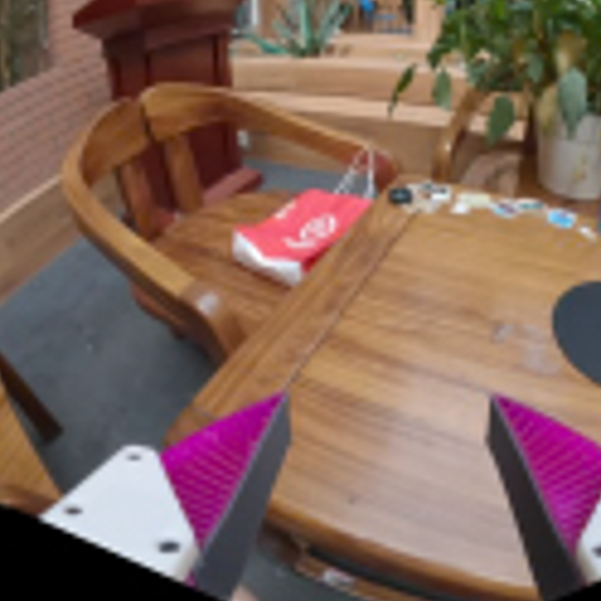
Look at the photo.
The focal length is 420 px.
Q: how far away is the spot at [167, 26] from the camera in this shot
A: About 1.244 metres.
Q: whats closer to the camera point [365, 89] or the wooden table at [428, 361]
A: The wooden table at [428, 361].
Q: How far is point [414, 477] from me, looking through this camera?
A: About 0.360 metres.
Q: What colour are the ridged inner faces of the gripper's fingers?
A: They are bright magenta.
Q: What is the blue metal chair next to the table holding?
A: The chair is actually brown wood rather than blue metal, and it has a bag lying on its seat.
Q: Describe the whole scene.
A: A gripper with two fingers is held over a wooden table that has a line of small items along its far edge and a dark round object at the right. A wooden armchair with a curved back stands beside the table with a red and white bag on its seat. Green plants, a dark red wooden piece of furniture and a brick wall are in the background.
